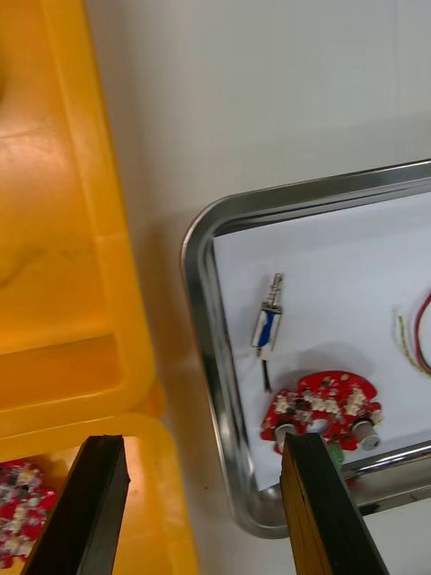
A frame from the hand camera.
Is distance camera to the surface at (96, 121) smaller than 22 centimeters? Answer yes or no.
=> Yes.
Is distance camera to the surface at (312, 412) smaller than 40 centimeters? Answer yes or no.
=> Yes.
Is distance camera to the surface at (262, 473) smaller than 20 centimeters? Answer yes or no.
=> No.
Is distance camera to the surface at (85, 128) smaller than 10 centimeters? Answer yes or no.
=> No.
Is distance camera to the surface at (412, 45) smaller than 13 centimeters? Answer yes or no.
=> No.
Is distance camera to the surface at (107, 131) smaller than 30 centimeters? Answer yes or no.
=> Yes.
